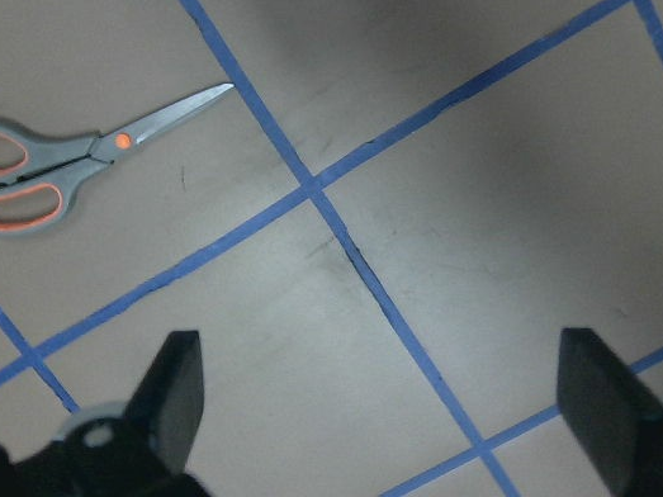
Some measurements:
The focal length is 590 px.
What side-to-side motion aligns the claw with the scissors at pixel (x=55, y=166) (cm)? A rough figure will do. Best guess: 20 centimeters left.
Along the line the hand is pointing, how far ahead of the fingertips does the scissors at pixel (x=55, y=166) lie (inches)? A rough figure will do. Still 9 inches.
